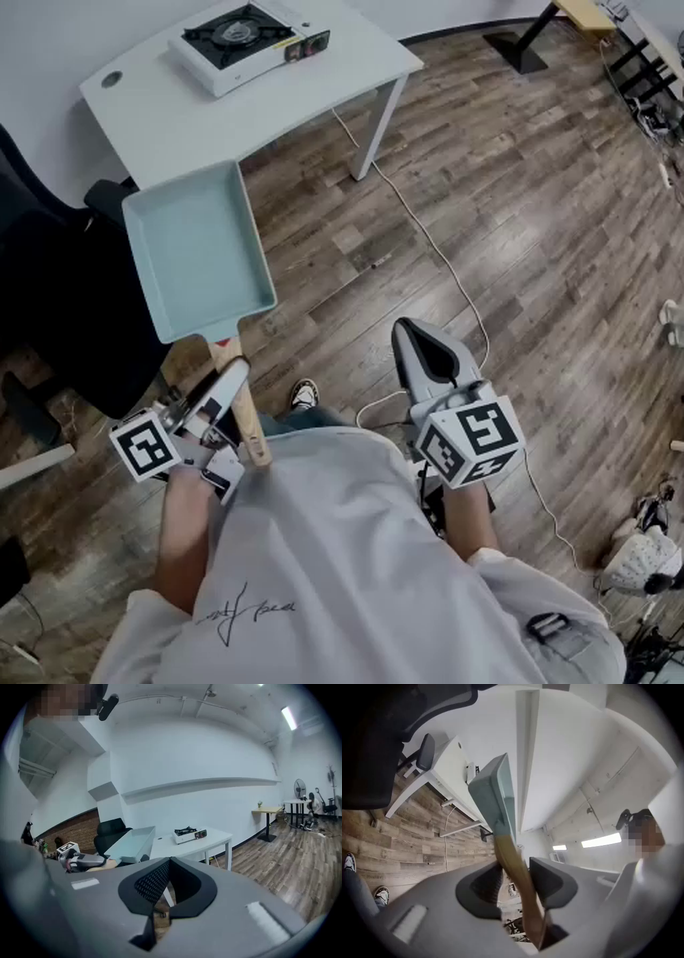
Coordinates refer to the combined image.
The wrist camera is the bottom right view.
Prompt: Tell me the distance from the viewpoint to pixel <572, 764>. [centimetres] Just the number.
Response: 105.5

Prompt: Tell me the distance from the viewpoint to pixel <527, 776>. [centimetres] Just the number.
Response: 123.3

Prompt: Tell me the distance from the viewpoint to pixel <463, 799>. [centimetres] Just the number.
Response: 46.7

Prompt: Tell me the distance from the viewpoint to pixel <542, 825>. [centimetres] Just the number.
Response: 500.5

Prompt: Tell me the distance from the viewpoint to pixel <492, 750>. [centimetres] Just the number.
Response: 74.9

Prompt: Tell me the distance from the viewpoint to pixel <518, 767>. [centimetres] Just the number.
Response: 110.3

